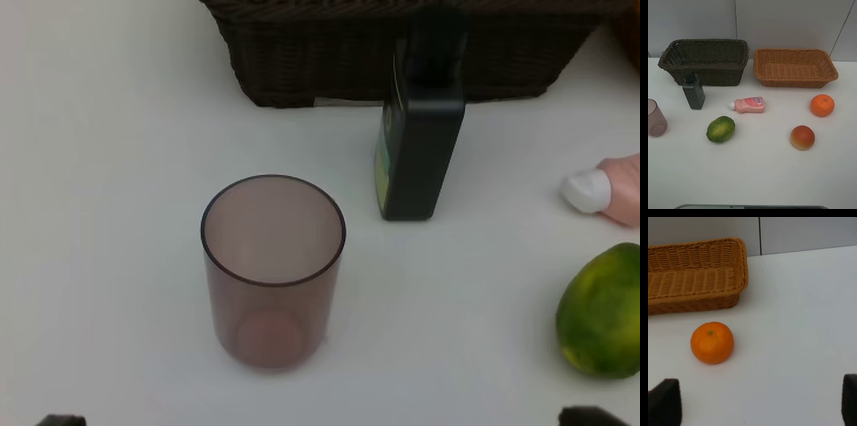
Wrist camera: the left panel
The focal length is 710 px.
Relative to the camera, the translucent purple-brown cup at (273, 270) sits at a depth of 0.413 m.
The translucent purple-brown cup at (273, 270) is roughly 0.070 m across.
